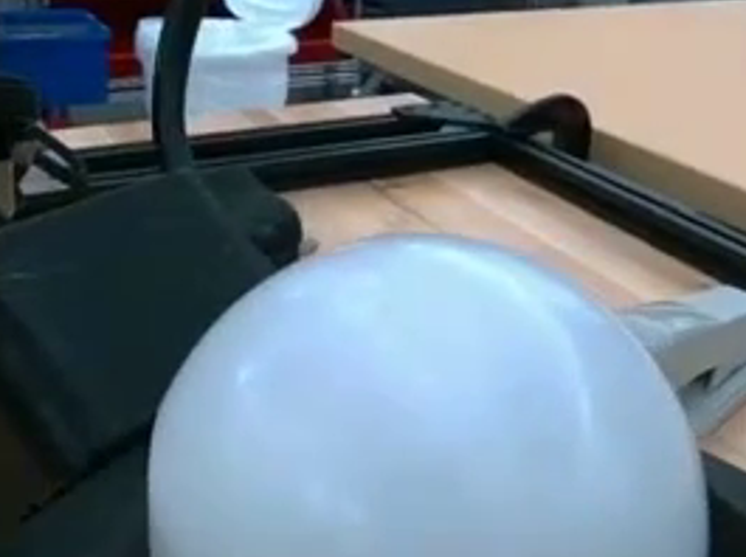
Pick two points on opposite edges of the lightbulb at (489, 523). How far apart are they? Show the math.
Real size ≈ 5.1 cm
Opposite edges: (150, 523), (705, 523)
Size in the image = 705 - 150 = 555 px
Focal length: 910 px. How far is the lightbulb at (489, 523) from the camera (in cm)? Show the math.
Depth = focal length · real size / size in the image = 910 · 5.1 / 555 = 8.4 cm
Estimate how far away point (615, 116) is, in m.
0.663
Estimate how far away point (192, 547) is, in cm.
8.1
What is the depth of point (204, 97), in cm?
210.1
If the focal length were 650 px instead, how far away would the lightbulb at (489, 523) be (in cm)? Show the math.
Depth = focal length · real size / size in the image = 650 · 5.1 / 555 = 6.0 cm
